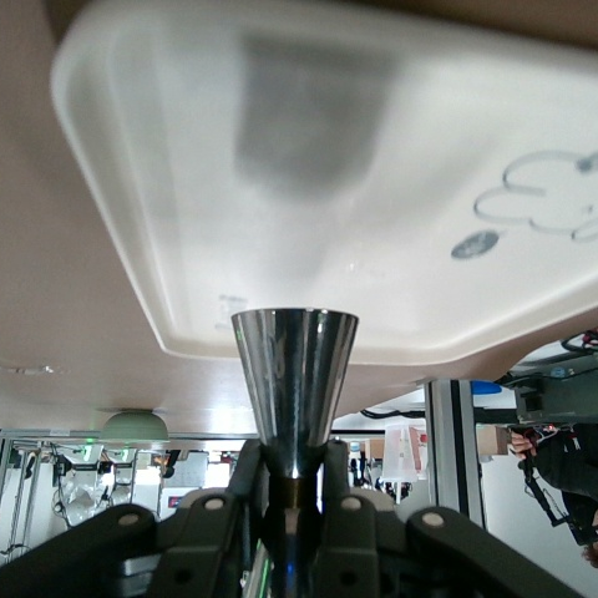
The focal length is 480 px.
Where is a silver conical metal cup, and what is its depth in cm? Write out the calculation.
Pixel: (293, 349)
Endpoints: (294, 309), (294, 477)
Span in pixels = 477 - 309 = 168 px
Real span ≈ 5.0 cm
Distance from the camera = focal length · real span / span in pixels = 480 · 5.0 / 168 = 14.3 cm
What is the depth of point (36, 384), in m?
0.587
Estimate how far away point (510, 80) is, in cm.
11.4
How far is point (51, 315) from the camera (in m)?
0.305
